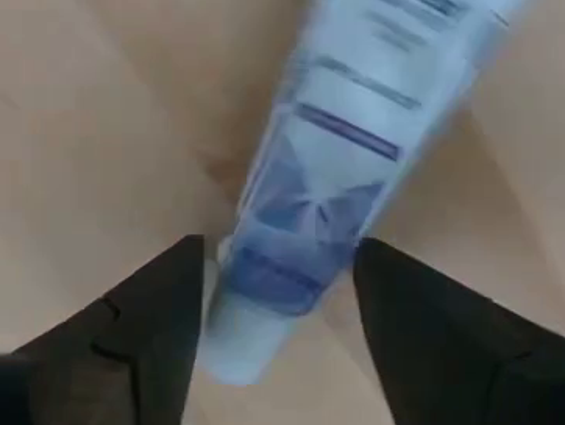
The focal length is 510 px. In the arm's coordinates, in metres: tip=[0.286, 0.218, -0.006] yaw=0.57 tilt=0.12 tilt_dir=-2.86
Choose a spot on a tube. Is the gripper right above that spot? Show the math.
Tube: pixel (372, 119)
Going straight down, the gripper lands at: (291, 255)
Offset right in the image ≈ 0.013 m
Offset up in the image ≈ 0.033 m
Image right, in the arm's axes = (cos(yaw), sin(yaw)) = (cos(0.57), sin(0.57)) = (0.842, 0.540)
Image up, in the arm's axes = (-sin(yaw), cos(yaw)) = (-0.540, 0.842)
Move = offset right × image right + offset up × image up = 0.013 × (0.842, 0.540) + 0.033 × (-0.540, 0.842) = (-0.007, 0.035) m
Target = tip + move = (0.286, 0.218) + (-0.007, 0.035) = (0.279, 0.253) m
Length of the move = √((-0.007)² + 0.035²) = 0.036 m
Lined up (within 0.02 m)? 0.036 ≥ 0.02, so no
